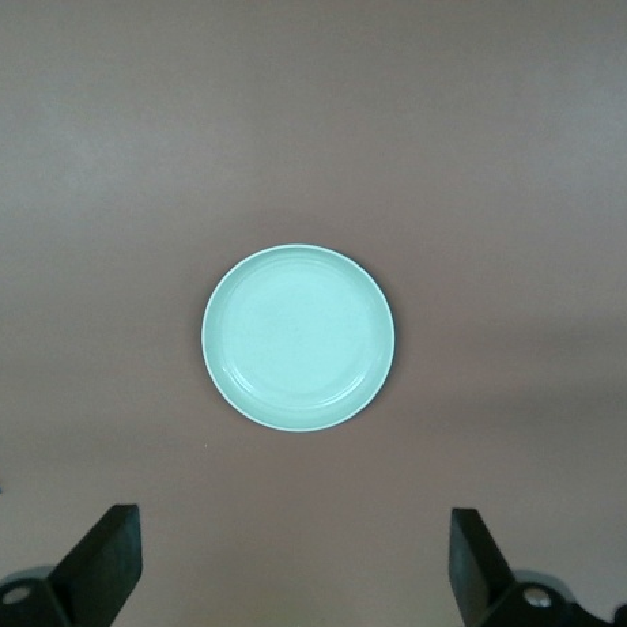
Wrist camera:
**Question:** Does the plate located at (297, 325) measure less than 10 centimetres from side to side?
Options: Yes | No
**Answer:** No

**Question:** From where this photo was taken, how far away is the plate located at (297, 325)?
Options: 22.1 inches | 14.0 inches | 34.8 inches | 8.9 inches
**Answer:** 22.1 inches

